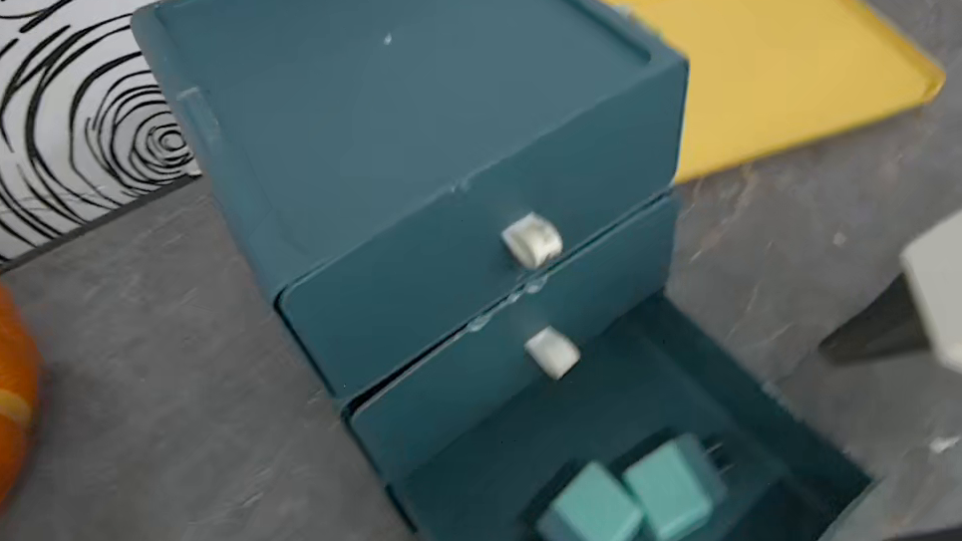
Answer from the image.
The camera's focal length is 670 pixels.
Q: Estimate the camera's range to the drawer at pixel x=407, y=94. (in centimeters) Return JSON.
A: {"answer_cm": 28.2}
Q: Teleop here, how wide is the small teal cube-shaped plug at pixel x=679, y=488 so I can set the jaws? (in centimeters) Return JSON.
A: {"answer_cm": 4.6}
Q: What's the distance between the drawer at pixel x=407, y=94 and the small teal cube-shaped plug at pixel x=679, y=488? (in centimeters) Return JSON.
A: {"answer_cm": 24.2}
